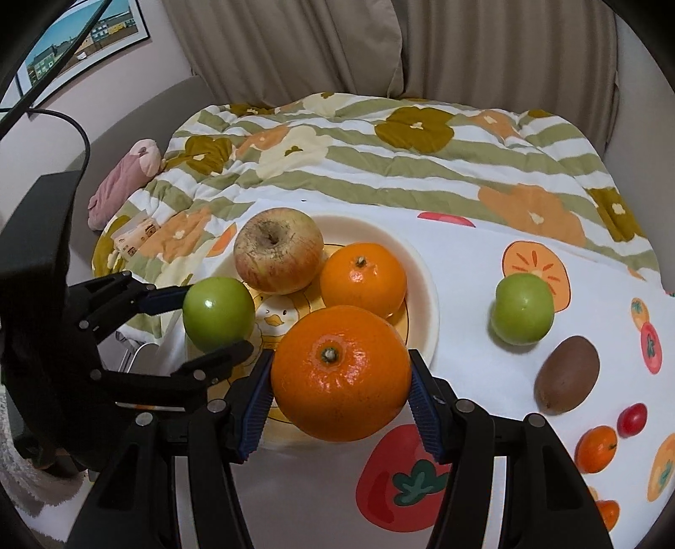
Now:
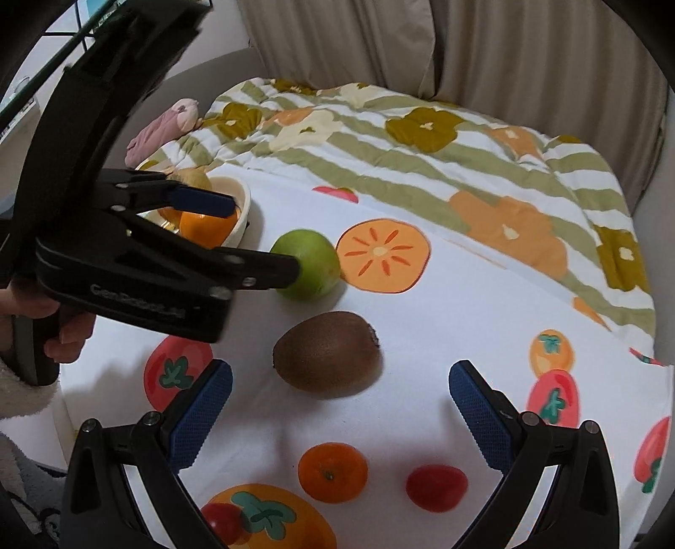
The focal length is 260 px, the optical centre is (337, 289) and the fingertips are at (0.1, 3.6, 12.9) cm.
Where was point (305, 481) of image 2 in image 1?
[588, 463]
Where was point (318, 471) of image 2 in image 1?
[602, 449]
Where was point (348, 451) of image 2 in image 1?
[605, 428]
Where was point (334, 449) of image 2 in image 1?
[601, 433]
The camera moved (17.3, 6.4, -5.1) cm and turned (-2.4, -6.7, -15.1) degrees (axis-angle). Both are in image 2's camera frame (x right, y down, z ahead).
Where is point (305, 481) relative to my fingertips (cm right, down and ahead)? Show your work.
In image 1: (588, 463)
Lens distortion: too large to triangulate
Depth ~ 11.3 cm
Right of the camera ~ -1.7 cm
Down from the camera ~ 10.5 cm
From the fingertips = (right, down, depth) - fingertips = (-1.7, 10.5, 11.3) - (0.1, 3.6, 12.9) = (-1.8, 6.9, -1.6) cm
Would closing now pinch that exact spot? no
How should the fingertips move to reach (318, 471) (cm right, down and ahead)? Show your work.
In image 1: (602, 449)
Lens distortion: too large to triangulate
Depth ~ 11.2 cm
Right of the camera ~ -1.0 cm
Down from the camera ~ 9.6 cm
From the fingertips = (right, down, depth) - fingertips = (-1.0, 9.6, 11.2) - (0.1, 3.6, 12.9) = (-1.1, 6.0, -1.7) cm
Would closing now pinch that exact spot? no
